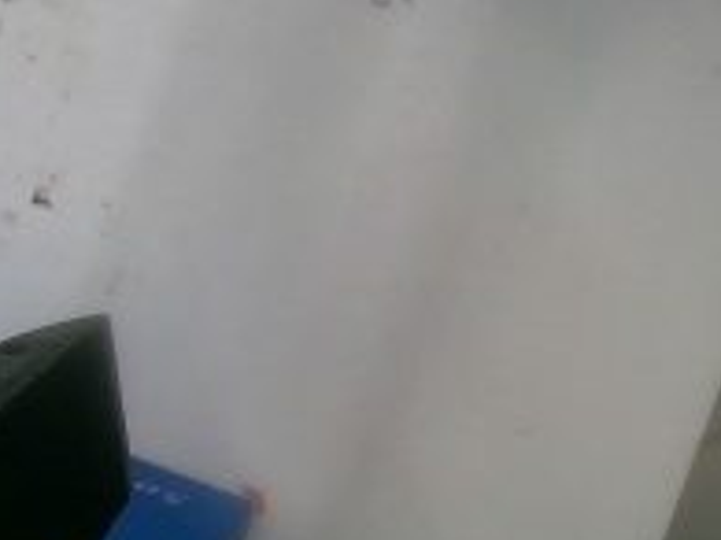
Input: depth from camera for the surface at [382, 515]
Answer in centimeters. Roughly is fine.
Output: 29
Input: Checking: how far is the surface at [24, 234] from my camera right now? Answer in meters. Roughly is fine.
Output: 0.31
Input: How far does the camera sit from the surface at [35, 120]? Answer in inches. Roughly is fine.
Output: 12
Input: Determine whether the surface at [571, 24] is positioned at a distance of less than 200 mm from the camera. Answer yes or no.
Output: no
